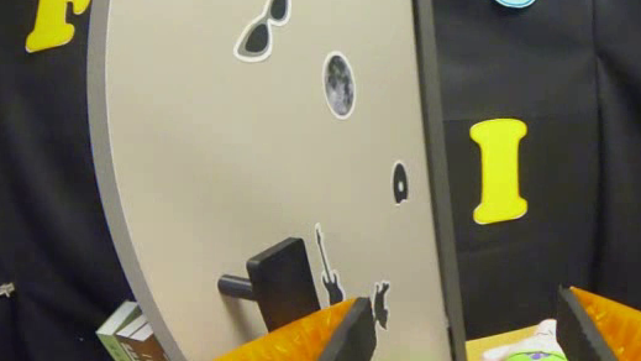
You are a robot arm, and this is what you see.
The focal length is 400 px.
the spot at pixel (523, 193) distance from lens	42.4 inches.
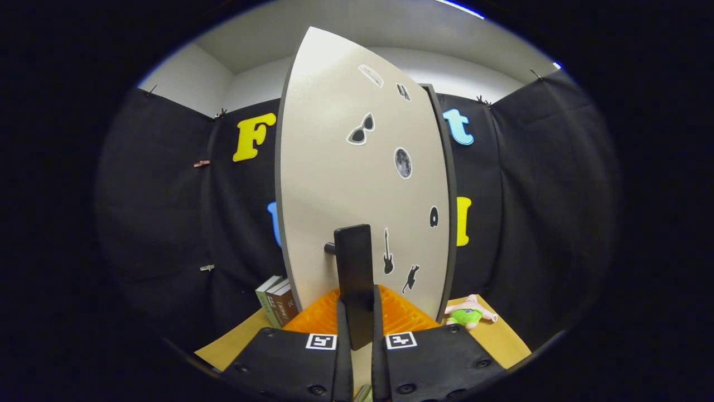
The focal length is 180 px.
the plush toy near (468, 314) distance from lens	20.3 inches.
